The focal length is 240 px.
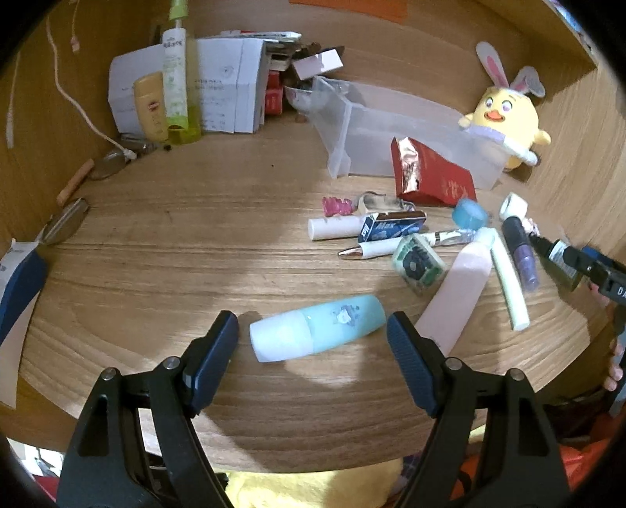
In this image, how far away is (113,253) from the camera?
0.140 metres

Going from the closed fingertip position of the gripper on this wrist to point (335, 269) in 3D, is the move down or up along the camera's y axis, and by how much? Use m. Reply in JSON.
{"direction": "up", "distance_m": 0.024}

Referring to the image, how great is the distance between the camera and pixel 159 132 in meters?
0.243

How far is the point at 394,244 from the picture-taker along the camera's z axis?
0.539 feet

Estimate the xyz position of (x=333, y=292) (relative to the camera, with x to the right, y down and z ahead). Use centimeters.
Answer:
(1.3, 2.4, 14.5)

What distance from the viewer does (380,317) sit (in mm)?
125

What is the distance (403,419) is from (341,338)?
57 millimetres

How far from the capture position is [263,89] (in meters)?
0.268

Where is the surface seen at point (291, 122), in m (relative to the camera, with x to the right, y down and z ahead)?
(-0.032, -0.198, 0.328)

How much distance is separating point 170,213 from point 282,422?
0.176 m

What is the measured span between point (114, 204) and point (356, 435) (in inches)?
10.78

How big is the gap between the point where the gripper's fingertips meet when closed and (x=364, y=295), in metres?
0.031

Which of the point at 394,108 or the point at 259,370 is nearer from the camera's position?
the point at 259,370

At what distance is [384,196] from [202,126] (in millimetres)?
263

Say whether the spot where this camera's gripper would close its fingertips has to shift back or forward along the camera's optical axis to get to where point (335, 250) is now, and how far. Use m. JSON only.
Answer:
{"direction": "forward", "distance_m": 0.038}

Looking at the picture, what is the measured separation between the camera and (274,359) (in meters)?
0.106

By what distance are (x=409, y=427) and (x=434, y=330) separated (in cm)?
5.8

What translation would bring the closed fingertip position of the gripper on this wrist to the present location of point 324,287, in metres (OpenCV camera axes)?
(0.008, -0.013, 0.017)

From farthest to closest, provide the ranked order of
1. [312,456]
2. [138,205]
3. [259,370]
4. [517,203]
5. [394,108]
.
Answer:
[394,108]
[517,203]
[138,205]
[259,370]
[312,456]

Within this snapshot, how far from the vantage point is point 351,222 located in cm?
16.8

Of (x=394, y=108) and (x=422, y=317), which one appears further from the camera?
(x=394, y=108)

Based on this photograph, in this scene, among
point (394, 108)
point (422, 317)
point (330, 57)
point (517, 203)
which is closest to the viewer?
point (422, 317)

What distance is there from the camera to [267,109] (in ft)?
1.014

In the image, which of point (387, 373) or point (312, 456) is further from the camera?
point (387, 373)

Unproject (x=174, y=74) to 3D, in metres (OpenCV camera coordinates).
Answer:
(-0.162, -0.209, 0.189)

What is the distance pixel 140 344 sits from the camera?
0.340 ft

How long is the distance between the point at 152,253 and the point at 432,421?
8.19 inches
